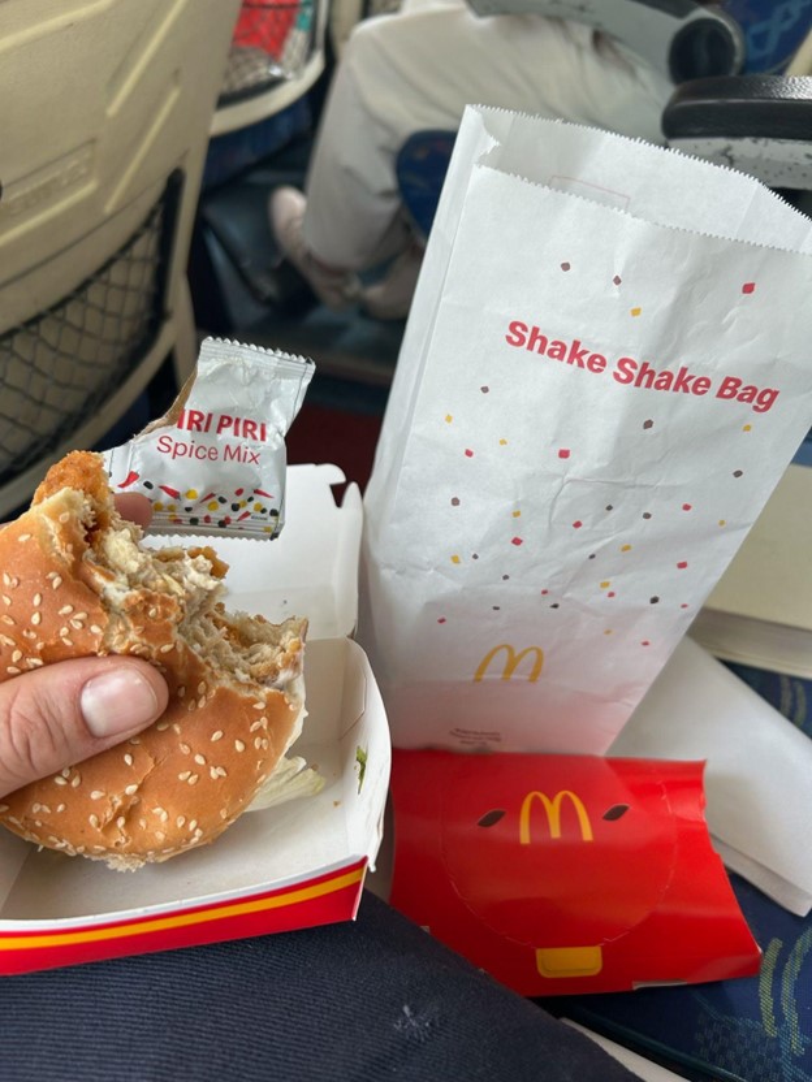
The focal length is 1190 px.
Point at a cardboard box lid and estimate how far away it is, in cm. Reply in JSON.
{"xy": [298, 557], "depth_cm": 46.7}
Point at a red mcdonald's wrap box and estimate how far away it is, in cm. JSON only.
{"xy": [565, 869], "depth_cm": 44.4}
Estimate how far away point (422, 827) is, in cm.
45.6
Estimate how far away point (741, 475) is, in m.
0.38
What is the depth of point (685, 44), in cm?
55.3
